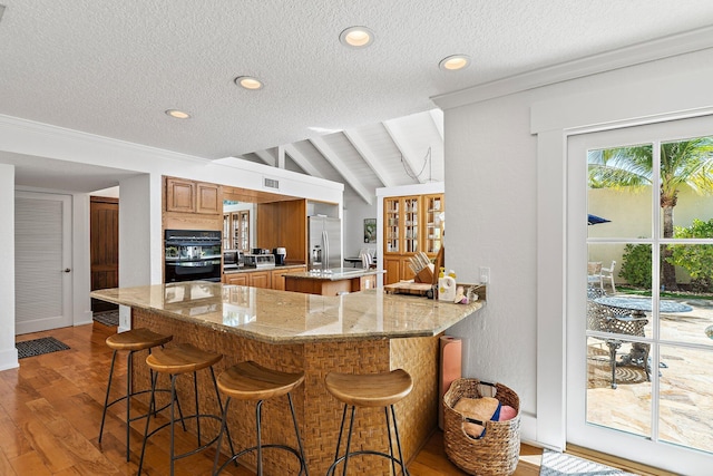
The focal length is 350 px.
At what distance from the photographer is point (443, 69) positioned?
2.16 meters

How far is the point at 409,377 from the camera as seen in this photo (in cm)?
166

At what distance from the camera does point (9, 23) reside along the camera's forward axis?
172 centimetres

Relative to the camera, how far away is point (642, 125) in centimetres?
197

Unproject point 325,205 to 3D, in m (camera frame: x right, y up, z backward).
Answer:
(-0.64, 0.68, -7.35)

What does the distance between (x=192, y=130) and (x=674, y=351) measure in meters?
3.97

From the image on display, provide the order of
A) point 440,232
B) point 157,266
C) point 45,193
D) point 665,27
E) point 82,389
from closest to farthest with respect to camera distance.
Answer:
point 665,27, point 82,389, point 157,266, point 45,193, point 440,232

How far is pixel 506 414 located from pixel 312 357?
1.26 meters

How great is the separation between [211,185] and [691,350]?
16.1 feet

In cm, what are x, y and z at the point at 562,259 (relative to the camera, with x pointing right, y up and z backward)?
(123, -13, -210)

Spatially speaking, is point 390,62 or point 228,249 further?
point 228,249

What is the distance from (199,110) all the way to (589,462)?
3.58 m

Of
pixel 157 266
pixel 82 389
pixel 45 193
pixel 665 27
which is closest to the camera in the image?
pixel 665 27

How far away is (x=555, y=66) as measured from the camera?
82.4 inches

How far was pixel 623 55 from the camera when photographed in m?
1.93

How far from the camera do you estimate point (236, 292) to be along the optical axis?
268cm

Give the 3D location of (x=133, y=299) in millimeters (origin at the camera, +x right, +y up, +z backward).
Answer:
(-1514, -415, -2377)

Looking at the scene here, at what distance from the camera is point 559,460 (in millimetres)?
2029

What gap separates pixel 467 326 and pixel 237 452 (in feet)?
5.46

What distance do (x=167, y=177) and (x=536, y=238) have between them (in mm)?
4026

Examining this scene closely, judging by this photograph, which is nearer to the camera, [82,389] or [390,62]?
[390,62]

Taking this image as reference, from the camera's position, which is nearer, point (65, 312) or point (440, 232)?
point (65, 312)

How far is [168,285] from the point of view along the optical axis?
10.3ft
